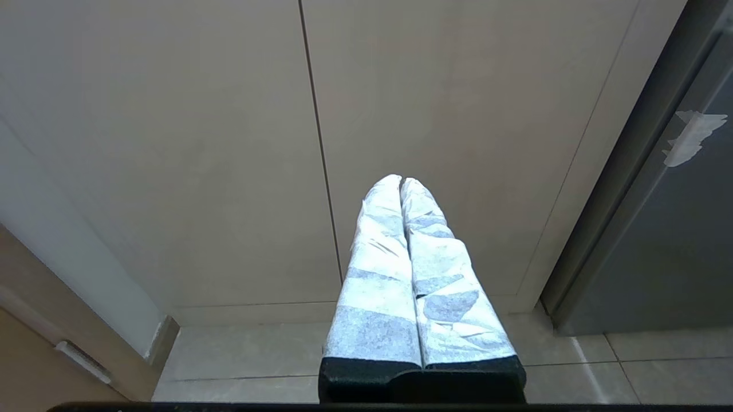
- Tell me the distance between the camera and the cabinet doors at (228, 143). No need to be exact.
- About 68 centimeters.
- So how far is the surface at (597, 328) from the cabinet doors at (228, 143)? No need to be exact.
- Close to 107 centimeters.
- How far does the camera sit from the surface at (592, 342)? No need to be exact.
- Somewhere near 107 centimeters.
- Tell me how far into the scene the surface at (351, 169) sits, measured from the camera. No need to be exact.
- Its depth is about 73 centimeters.
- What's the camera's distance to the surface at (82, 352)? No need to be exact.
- I'd estimate 80 centimeters.
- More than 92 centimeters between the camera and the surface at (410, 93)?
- no
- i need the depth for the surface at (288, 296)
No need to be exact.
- Maybe 104 centimeters.
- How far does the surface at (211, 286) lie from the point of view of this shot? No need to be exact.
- Somewhere near 99 centimeters.
